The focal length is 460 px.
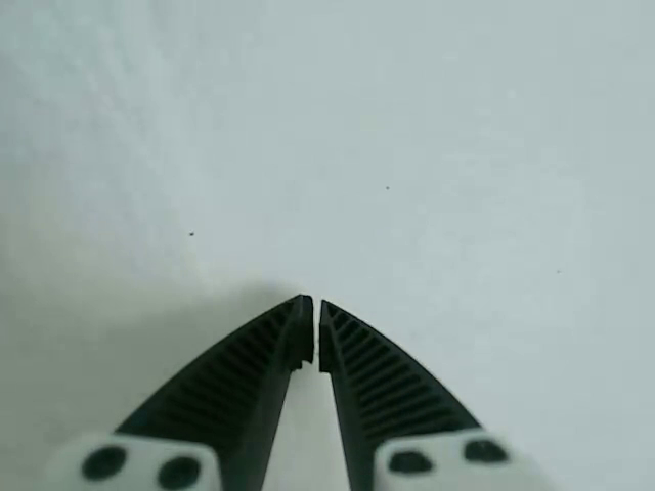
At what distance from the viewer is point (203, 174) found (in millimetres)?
133

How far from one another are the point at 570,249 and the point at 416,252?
52 millimetres

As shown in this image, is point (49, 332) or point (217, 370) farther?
point (49, 332)

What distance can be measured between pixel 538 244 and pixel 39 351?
15.1 cm

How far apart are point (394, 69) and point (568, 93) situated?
0.193 feet

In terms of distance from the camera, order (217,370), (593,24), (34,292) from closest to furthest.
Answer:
(217,370) → (34,292) → (593,24)

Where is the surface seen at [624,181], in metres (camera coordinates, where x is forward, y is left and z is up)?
(0.155, -0.096, 0.021)

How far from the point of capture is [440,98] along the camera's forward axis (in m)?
0.145

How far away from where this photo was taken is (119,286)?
5.08 inches

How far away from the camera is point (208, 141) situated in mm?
133

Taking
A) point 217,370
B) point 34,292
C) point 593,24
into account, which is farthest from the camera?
point 593,24

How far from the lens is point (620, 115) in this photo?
155 millimetres

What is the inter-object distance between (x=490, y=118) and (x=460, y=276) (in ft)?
0.169

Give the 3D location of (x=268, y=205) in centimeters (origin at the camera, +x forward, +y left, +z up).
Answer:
(13.6, 2.0, 1.2)

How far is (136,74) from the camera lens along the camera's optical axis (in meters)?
0.130

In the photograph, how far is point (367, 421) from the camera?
0.278ft

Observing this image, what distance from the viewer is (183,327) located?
0.132 m

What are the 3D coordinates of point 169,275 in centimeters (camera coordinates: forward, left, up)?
(13.1, 4.8, -0.8)

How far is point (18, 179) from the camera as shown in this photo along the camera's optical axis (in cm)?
12.5

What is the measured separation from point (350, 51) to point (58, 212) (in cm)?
9.5

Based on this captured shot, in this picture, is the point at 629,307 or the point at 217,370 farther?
the point at 629,307
